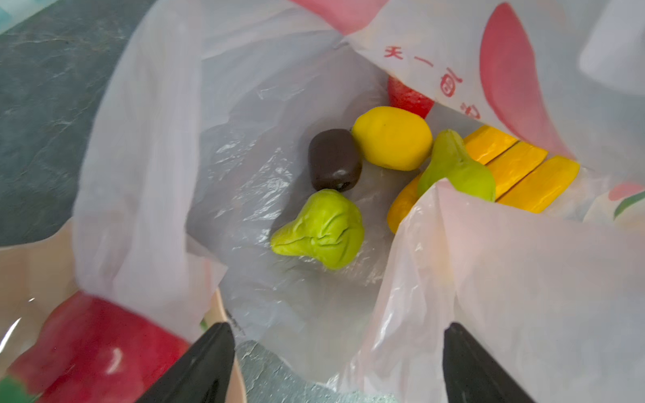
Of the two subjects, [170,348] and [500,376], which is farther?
[170,348]

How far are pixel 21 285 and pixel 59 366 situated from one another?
116mm

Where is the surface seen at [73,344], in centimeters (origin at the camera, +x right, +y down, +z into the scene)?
(-14.5, 7.8, 17.1)

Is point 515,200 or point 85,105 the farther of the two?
point 85,105

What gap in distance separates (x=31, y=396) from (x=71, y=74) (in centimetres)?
29.6

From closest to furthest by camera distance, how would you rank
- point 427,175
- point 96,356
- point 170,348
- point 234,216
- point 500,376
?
point 500,376
point 96,356
point 170,348
point 427,175
point 234,216

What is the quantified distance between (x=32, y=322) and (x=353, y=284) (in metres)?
0.281

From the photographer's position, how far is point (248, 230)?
0.290m

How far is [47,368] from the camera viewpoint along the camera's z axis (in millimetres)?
163

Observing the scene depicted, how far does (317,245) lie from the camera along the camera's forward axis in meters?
0.243

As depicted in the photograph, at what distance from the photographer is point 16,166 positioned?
0.284m

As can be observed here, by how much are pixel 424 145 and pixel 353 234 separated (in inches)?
4.36

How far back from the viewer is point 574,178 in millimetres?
248

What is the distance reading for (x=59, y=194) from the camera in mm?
283

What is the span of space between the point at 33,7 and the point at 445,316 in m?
0.521

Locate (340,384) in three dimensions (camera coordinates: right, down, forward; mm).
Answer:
(19, 166, 274)

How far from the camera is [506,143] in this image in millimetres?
260

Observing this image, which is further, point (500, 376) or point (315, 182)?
point (315, 182)

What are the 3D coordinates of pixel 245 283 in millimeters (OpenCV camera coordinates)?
(-76, 76, 281)

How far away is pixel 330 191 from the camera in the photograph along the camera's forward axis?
0.843 feet

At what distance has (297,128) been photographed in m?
0.314

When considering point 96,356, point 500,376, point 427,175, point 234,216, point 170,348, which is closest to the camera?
point 500,376

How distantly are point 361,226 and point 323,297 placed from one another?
84mm
